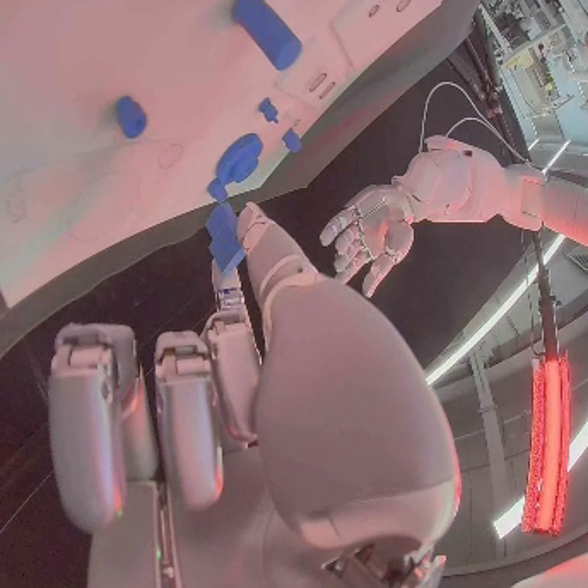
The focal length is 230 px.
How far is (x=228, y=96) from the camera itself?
151 millimetres

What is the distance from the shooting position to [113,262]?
214mm

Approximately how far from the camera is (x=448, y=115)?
57.1 cm

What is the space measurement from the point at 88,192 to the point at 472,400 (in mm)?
3392

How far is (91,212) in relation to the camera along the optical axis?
0.419 feet

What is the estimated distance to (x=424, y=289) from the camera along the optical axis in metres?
1.139

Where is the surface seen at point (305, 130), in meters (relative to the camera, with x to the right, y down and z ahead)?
(0.019, -0.212, 0.341)

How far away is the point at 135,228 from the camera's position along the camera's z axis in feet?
0.655

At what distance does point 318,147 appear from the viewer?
49.6 centimetres

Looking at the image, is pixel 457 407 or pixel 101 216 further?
pixel 457 407

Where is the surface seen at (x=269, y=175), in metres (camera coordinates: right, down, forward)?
(-0.045, -0.179, 0.412)

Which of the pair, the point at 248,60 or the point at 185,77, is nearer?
the point at 185,77

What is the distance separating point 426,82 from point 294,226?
66.2cm

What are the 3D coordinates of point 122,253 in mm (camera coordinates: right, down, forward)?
(-193, -38, 215)

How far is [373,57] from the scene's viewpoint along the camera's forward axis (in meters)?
0.243

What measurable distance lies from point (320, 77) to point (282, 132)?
92 millimetres

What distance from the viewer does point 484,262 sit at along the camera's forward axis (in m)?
1.058

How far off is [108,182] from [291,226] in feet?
2.867

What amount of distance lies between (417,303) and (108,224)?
51.84 inches

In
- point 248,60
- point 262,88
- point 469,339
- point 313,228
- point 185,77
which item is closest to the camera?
point 185,77

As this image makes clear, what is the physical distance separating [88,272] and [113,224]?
6.3 cm

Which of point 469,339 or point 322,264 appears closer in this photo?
point 322,264

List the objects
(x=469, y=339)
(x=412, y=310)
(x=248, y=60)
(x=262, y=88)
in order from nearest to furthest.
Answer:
(x=248, y=60)
(x=262, y=88)
(x=412, y=310)
(x=469, y=339)
